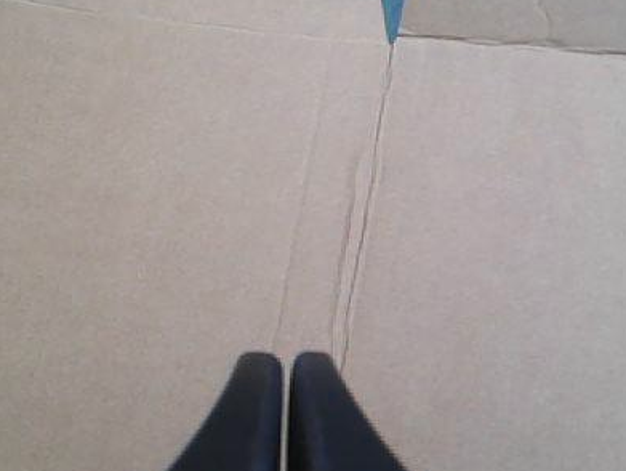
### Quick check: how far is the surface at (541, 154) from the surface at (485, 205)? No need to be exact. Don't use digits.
Twenty-five millimetres

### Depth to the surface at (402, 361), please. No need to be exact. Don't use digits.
Two hundred forty-six millimetres

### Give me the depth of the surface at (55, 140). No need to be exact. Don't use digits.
Two hundred sixty-two millimetres

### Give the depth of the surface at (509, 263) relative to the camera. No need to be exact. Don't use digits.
Two hundred fifty-two millimetres

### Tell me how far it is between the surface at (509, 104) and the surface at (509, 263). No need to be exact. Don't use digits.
Fifty-five millimetres

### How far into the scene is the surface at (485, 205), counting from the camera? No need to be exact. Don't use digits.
Two hundred fifty-nine millimetres

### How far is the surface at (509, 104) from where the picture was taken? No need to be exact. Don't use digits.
Two hundred sixty-eight millimetres

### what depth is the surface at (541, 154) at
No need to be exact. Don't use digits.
Two hundred sixty-two millimetres

